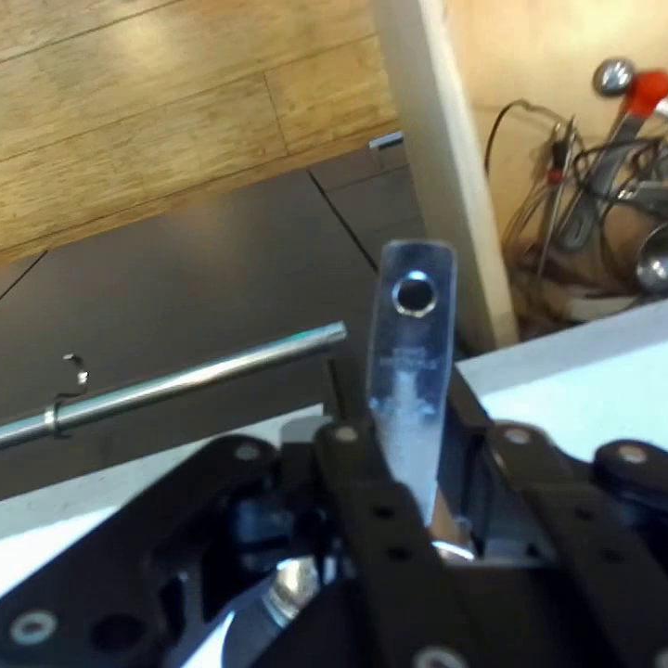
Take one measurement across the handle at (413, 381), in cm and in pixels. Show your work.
True span ~ 1.8 cm
Edges: (367, 378), (449, 384)
Apparent span = sqrt((449 - 367)**2 + (384 - 378)**2) = 82 px
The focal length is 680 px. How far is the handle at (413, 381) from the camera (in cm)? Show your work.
Distance from the camera = focal length * true span / apparent span = 680 * 1.8 / 82 = 14.9 cm
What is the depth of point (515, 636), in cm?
8.3
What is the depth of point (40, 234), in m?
1.215
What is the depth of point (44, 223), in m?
1.208
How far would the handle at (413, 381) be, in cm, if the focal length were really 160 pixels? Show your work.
Distance from the camera = focal length * true span / apparent span = 160 * 1.8 / 82 = 3.5 cm
